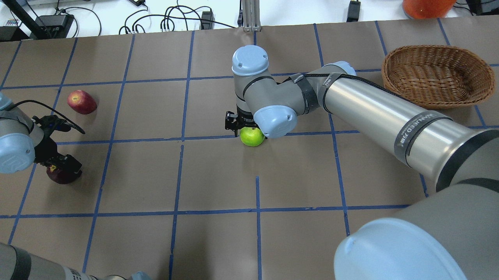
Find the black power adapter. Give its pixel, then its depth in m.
(205, 24), 1.167 m
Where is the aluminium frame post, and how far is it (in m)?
(250, 8), 0.974 m
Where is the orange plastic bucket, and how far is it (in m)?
(414, 9), 1.118 m
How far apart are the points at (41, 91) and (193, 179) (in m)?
0.688
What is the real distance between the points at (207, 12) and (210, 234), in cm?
95.9
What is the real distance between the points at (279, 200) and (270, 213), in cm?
4.7
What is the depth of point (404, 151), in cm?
35.4
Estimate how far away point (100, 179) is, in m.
0.856
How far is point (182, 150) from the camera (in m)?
0.873
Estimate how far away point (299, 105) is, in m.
0.530
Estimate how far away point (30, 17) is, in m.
1.208
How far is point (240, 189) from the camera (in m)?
0.809
